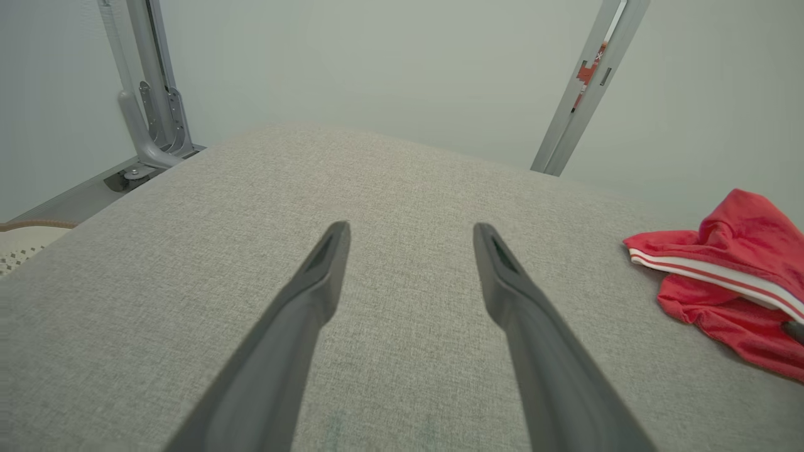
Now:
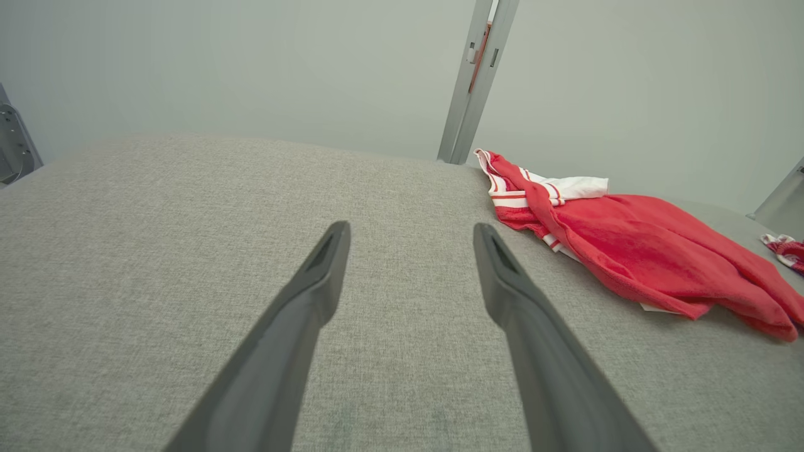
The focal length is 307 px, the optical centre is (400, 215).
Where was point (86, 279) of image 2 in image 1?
[284, 227]
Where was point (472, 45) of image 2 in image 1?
[584, 63]
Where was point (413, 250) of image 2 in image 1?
[533, 246]
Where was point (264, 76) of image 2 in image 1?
[380, 81]
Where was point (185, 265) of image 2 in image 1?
[353, 229]
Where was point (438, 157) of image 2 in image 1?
[532, 167]
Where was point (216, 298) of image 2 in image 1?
[380, 257]
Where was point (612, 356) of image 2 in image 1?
[724, 370]
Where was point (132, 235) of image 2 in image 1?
[310, 200]
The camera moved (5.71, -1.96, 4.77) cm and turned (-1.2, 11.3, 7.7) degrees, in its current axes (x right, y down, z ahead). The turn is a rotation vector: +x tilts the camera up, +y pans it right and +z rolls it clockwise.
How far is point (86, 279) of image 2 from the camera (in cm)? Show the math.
Match in image 1: (284, 227)
Lens distortion: too large to triangulate
Depth ≈ 18.9 cm
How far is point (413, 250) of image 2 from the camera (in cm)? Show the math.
Match in image 1: (533, 246)
Lens distortion: small
Corrected for the turn = (533, 246) rotated by (1.2, -11.3, -7.7) degrees = (468, 225)
Disparity in x = 468 - 413 = 55 px
Pixels from centre = 468 - 400 = 68 px
Depth = (focal length · move right - pixels from centre · move ahead) / disparity = (307 · 5.71 - 68 · 4.77) / 55 = (1752.97 - 324.36) / 55 = 1428.61 / 55 = 26.0 cm
